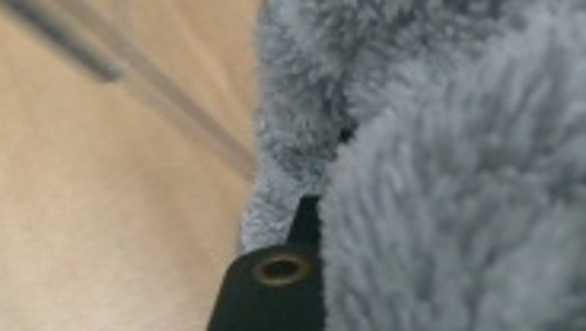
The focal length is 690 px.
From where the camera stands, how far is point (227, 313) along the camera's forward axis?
78 millimetres

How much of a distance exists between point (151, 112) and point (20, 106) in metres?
0.039

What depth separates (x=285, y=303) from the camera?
79 millimetres

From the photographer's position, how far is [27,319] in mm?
190

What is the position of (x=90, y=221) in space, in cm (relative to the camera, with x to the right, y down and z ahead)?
(-5.1, 1.4, 19.4)

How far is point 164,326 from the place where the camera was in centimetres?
18.0

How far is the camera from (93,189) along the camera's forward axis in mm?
197

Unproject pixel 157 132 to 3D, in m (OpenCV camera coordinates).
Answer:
(-0.035, -0.009, 0.197)

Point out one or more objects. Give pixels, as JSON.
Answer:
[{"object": "fluffy grey cloth", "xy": [578, 214]}]

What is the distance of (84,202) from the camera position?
0.644ft

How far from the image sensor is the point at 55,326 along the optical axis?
18.8 centimetres

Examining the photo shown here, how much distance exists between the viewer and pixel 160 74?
0.203 m

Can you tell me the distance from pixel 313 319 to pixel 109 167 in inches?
5.22
